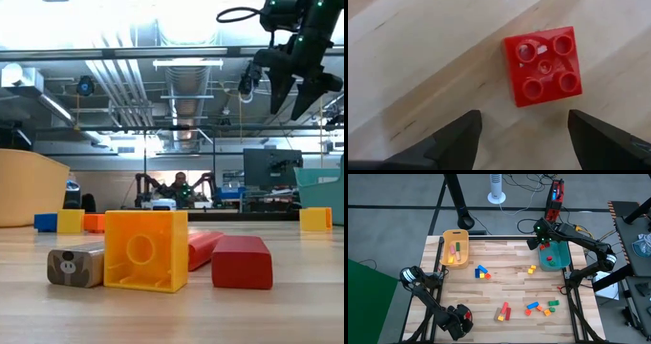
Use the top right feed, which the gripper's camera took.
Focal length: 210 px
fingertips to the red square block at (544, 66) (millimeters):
32
